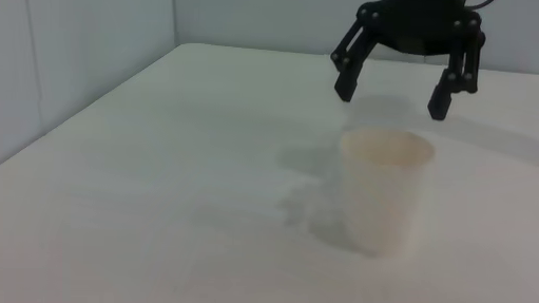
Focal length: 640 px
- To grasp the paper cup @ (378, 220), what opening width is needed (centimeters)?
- 5 cm
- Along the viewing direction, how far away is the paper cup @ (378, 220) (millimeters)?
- 473 mm
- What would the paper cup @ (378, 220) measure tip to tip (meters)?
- 0.09 m
